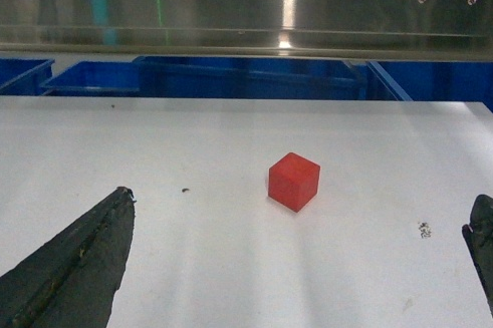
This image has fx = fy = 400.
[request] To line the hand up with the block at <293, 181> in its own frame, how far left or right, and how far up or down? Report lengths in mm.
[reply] right 14, then down 162
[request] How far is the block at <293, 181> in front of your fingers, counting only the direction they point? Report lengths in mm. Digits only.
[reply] 205
